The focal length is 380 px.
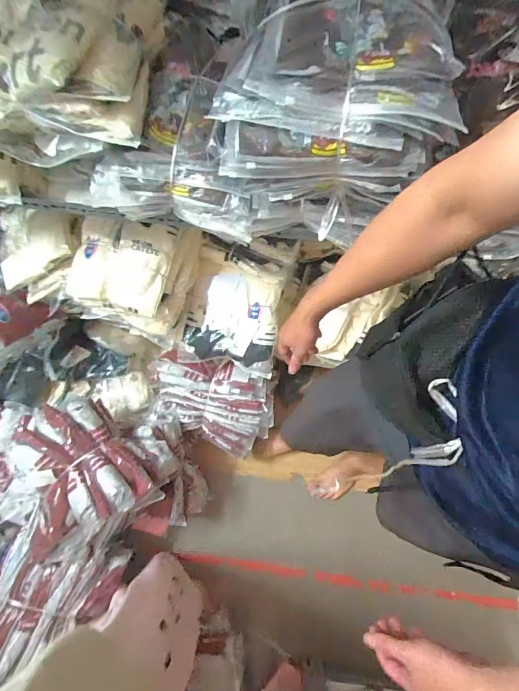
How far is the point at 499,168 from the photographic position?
293 mm

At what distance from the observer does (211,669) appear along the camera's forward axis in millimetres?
879

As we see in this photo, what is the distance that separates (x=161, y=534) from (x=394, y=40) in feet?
4.17

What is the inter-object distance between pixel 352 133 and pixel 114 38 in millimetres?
387

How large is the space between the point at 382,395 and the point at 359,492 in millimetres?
878

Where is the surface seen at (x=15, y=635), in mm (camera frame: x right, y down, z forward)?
(-572, 682, 880)

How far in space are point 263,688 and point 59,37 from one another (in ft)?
5.11

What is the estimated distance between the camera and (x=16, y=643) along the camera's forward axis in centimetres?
87.5

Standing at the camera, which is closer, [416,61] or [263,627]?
[416,61]

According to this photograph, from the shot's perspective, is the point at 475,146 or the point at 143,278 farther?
the point at 143,278

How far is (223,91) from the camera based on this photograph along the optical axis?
493 millimetres

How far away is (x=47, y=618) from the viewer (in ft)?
3.00

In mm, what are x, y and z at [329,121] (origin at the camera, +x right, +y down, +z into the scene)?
(88, -283, 473)

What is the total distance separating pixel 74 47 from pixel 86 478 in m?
0.83

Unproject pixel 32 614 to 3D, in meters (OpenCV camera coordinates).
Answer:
(-0.546, 0.649, 0.905)

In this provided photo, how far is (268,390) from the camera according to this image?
3.686 feet

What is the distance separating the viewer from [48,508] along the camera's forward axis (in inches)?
36.08

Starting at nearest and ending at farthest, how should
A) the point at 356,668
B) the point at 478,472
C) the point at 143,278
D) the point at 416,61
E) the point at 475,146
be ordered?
the point at 475,146, the point at 478,472, the point at 416,61, the point at 143,278, the point at 356,668

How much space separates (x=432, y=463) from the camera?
15.86 inches

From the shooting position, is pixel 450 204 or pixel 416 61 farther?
pixel 416 61

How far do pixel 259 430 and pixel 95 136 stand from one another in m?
0.84

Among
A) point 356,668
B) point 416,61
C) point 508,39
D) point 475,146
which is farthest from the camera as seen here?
point 356,668

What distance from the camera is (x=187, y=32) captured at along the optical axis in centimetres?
63.3
